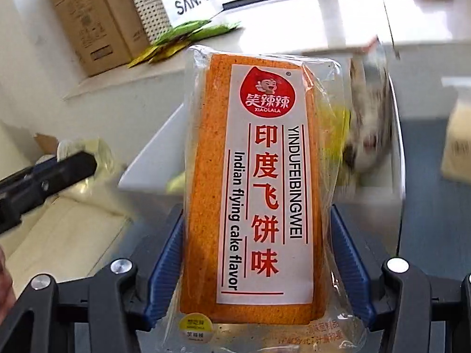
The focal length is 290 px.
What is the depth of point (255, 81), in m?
0.14
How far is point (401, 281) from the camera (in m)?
0.07
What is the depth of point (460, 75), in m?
0.34
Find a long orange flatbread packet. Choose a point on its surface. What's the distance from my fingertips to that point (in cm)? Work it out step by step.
Where the fingertips would meet: at (259, 215), depth: about 12.9 cm
Long orange flatbread packet: at (253, 248), depth: about 10.3 cm
Ahead = object depth - fingertip depth = 10.3 - 12.9 = -2.6 cm
Right of the fingertips: about -0.3 cm
Down from the fingertips: about 0.6 cm
Distance = sqrt(ahead^2 + right^2 + down^2) = sqrt((-2.6)^2 + (-0.3)^2 + 0.6^2) = 2.7 cm
